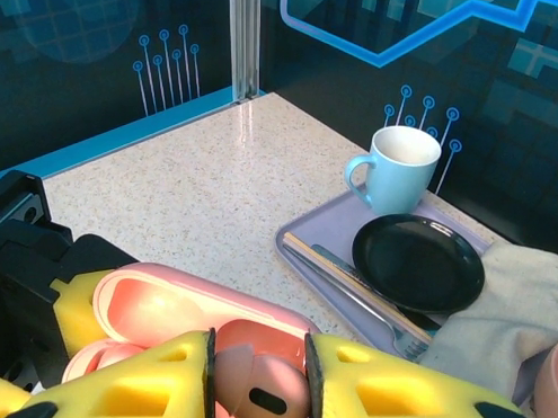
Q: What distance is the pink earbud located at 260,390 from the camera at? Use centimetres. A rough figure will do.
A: 8 centimetres
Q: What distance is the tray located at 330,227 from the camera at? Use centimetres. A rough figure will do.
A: 57 centimetres
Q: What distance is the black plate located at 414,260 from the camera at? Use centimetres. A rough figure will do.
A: 52 centimetres
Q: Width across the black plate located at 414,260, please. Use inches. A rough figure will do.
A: 6 inches
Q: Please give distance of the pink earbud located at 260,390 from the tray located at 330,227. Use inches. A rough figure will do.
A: 20 inches
